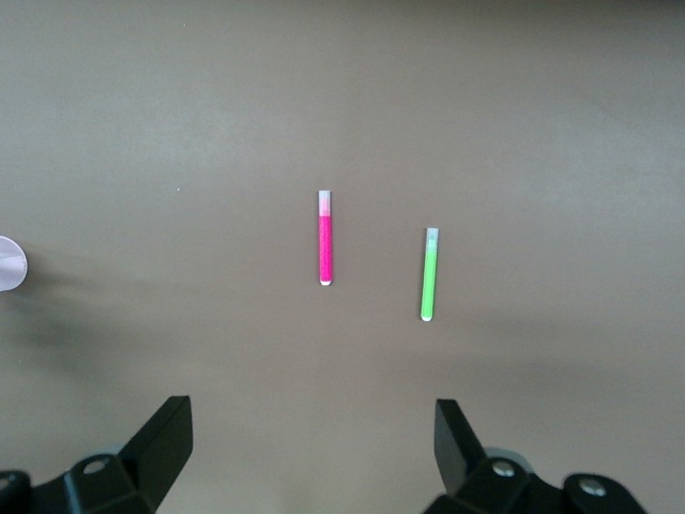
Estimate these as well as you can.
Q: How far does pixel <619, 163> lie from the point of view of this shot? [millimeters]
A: 561 mm
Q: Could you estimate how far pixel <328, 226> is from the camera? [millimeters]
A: 583 mm
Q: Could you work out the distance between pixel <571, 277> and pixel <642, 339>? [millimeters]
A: 142 mm
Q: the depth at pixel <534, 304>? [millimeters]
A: 591 mm
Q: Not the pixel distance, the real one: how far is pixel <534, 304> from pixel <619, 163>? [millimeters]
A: 224 mm
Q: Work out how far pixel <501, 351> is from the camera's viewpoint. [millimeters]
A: 602 mm
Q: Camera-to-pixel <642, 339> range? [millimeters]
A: 592 mm
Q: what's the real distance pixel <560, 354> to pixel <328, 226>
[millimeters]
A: 385 mm
